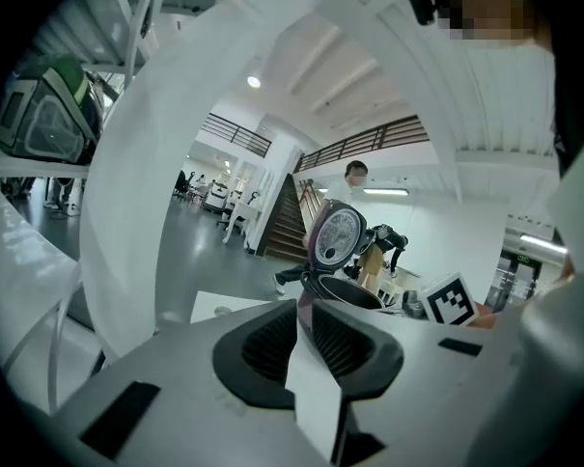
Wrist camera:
**Which is the closer of the two, the surface at (344, 115) or the surface at (427, 260)?**
the surface at (427, 260)

**Which is the closer of the two, the surface at (247, 294) or the surface at (275, 215)?**
the surface at (247, 294)

**Which is the closer of the two, the surface at (424, 296) or the surface at (422, 284)?**
the surface at (424, 296)

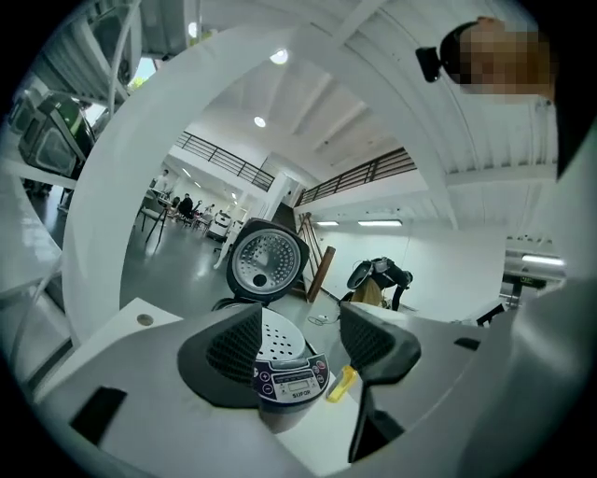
**Which is the closer of the two, the surface at (187, 255) or the surface at (242, 217)?**
the surface at (187, 255)

**Which is the closer of the two, the surface at (340, 152) or the surface at (364, 133)?**
the surface at (364, 133)

**Which is the closer of the two, the surface at (348, 338) or the surface at (188, 307)?**
the surface at (348, 338)

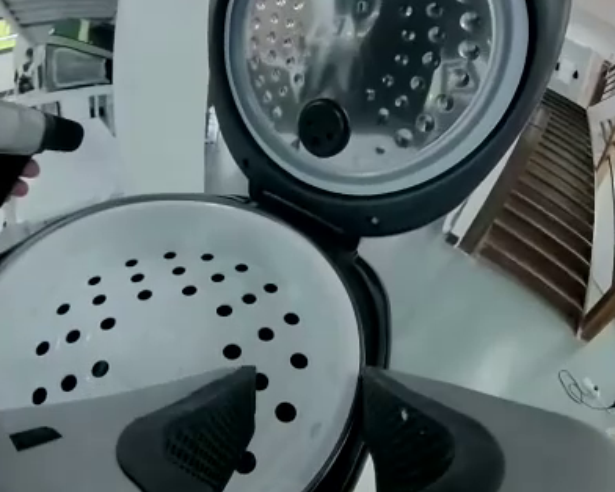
**Which is the closer of the two, the surface at (469, 246) or the surface at (146, 317)?**
the surface at (146, 317)

**Which is the closer of the two, the surface at (355, 152) or the surface at (504, 170)?**
the surface at (355, 152)

**Which is the closer of the two, the surface at (162, 79) or the surface at (438, 69)?**
the surface at (438, 69)

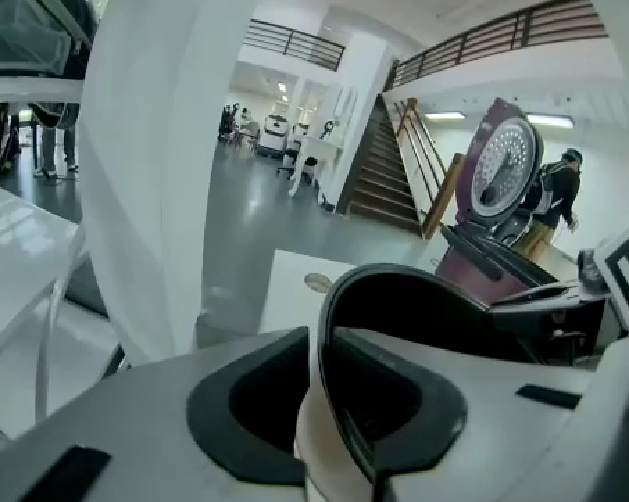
**Which is the closer of the two, the surface at (179, 147) or the surface at (403, 103)?**
the surface at (179, 147)

**Which is the closer of the two, the surface at (432, 83) or the surface at (202, 151)?**
the surface at (202, 151)

**Which is the closer of the two, the surface at (189, 315) or the surface at (443, 192)?**
the surface at (189, 315)

